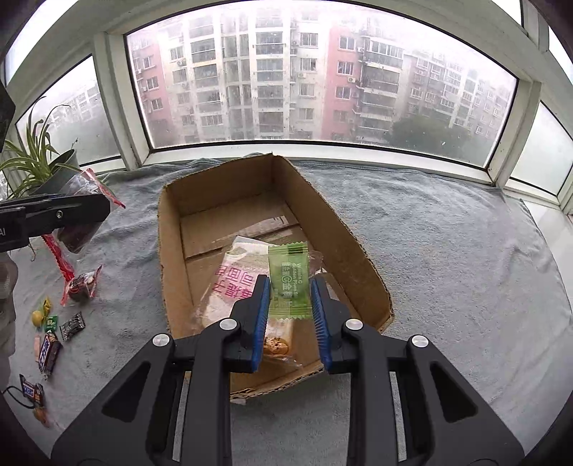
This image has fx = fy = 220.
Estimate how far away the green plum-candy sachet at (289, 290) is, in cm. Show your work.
Physical span ≈ 4.4 cm
Edge pixels: (289, 243), (290, 319)
Span in pixels = √((290 − 289)² + (319 − 243)²) = 76 px
Depth = focal length × physical span ÷ span in pixels = 220 × 4.4 ÷ 76 = 12.7 cm
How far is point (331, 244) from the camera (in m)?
0.227
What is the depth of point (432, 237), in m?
0.273
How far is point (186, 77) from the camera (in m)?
0.300
